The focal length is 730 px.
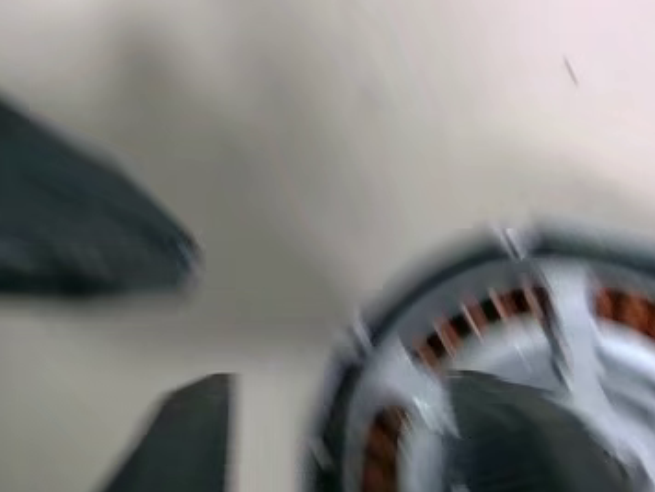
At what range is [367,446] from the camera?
0.11 m

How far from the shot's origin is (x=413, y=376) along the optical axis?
0.366 feet

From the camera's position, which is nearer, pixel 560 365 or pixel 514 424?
pixel 514 424

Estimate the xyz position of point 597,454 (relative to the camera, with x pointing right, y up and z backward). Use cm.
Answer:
(2.8, -2.1, -7.6)

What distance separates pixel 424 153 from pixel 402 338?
0.07 meters

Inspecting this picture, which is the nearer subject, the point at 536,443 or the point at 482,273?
the point at 536,443

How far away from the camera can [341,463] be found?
10.6 cm

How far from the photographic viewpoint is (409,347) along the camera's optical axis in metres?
0.11

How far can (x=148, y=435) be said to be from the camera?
7.6cm

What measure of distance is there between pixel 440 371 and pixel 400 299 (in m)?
0.01

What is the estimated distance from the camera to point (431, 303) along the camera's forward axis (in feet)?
0.38

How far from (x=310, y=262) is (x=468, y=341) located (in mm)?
52

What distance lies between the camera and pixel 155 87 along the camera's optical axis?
179 millimetres

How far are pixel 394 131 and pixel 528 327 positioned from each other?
7.3cm

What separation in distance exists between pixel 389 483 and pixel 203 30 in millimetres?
126

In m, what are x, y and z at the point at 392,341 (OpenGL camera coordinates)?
(0.010, -0.015, -0.114)

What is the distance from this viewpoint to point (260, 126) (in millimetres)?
175

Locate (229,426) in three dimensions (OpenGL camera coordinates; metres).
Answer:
(-0.011, -0.021, -0.083)

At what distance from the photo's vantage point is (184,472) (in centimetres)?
7.0

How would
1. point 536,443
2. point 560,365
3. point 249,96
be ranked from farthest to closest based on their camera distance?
1. point 249,96
2. point 560,365
3. point 536,443

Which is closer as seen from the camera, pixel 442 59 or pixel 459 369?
pixel 459 369

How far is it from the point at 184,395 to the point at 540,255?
0.06 m

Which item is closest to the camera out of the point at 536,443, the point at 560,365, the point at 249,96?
the point at 536,443
